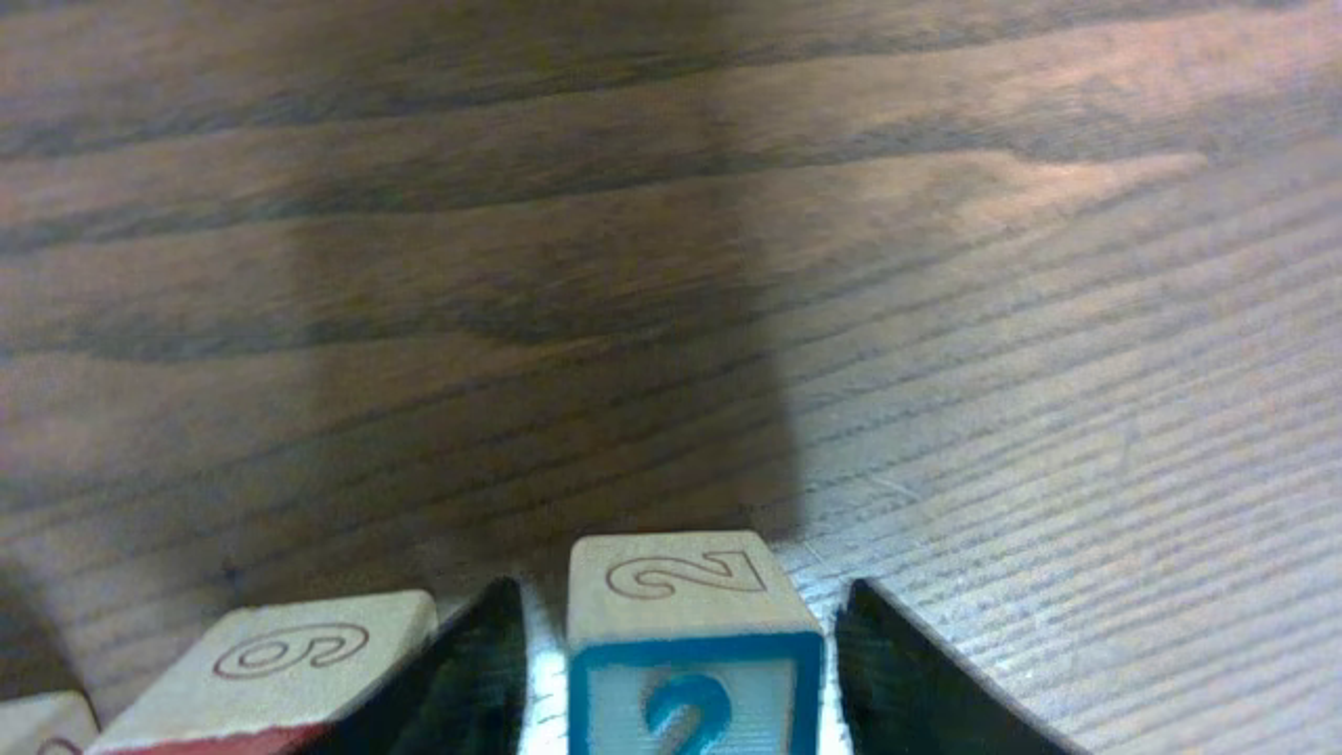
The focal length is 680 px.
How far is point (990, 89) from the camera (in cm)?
10.2
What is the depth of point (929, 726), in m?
0.06
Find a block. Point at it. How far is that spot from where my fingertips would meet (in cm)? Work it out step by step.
Where the fingertips would meet: at (669, 619), depth ≈ 9.5 cm
Block: at (697, 640), depth ≈ 7.4 cm
Forward = object depth - fingertip depth = 7.4 - 9.5 = -2.1 cm
Right of the fingertips ≈ 0.3 cm
Down from the fingertips ≈ -0.5 cm
Straight-line distance = √(forward² + right² + down²) = √((-2.1)² + 0.3² + (-0.5)²) = 2.2 cm
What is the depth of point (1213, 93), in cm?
10.7
